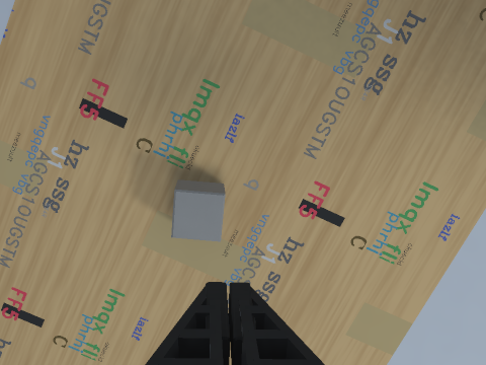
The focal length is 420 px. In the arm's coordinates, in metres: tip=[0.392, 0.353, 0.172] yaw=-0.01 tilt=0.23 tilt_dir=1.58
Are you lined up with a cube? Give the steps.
Cube: at (197, 210)
Where the gripper would land: (218, 200)
Gap right in the image ≈ -0.012 m
Gap up in the image ≈ -0.006 m
Image right, in the arm's axes = (cos(yaw), sin(yaw)) = (cos(-0.01), sin(-0.01)) = (1.000, -0.010)
Image up, in the arm's axes = (-sin(yaw), cos(yaw)) = (0.010, 1.000)
Move = gap right × image right + gap up × image up = -0.012 × (1.000, -0.010) + (-0.006) × (0.010, 1.000) = (-0.012, -0.006) m
Target = tip + move = (0.392, 0.353) + (-0.012, -0.006) = (0.380, 0.347) m
Length of the move = √((-0.012)² + (-0.006)²) = 0.013 m
Lined up (within 0.02 m)? 0.013 < 0.02, so yes
